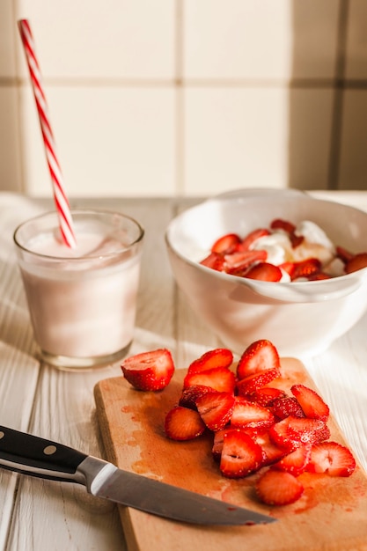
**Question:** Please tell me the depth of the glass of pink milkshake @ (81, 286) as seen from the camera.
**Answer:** 72.7 cm from the camera.

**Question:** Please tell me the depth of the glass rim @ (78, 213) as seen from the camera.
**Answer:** 78.2 cm from the camera.

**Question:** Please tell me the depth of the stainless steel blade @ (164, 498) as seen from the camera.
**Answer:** 60.0 cm from the camera.

